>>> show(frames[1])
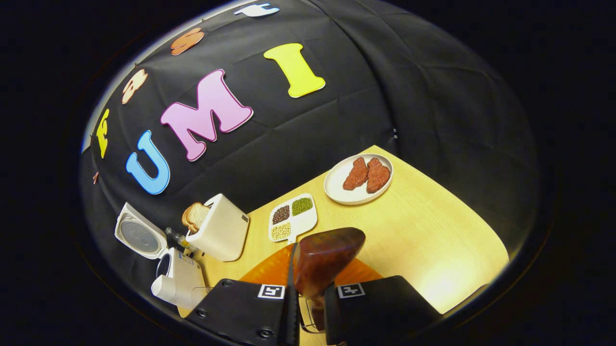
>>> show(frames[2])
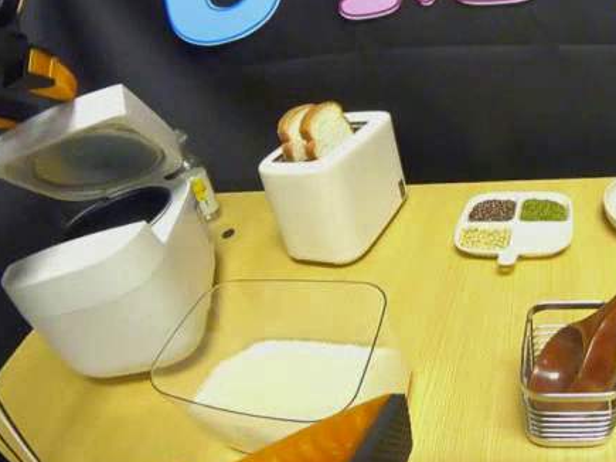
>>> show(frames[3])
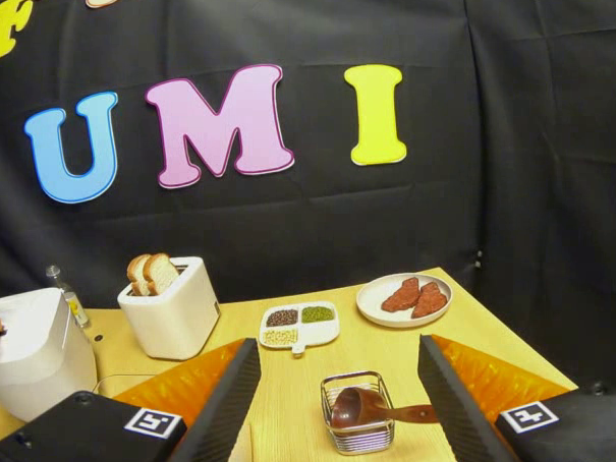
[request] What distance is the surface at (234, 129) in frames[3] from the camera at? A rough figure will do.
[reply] Around 31 inches.
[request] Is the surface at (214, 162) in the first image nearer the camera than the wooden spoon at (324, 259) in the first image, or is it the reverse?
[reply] The closer one is the wooden spoon at (324, 259) in the first image.
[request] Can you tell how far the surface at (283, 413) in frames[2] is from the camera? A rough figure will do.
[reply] The camera is 16 inches from the surface at (283, 413) in frames[2].
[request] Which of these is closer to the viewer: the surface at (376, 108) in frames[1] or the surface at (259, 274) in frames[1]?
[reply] Should be the surface at (259, 274) in frames[1].
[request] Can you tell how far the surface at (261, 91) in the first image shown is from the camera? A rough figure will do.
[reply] About 20 inches.
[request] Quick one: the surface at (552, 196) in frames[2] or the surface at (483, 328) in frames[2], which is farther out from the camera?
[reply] The farther one is the surface at (552, 196) in frames[2].
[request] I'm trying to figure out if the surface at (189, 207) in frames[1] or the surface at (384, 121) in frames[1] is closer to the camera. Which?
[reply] That would be the surface at (189, 207) in frames[1].
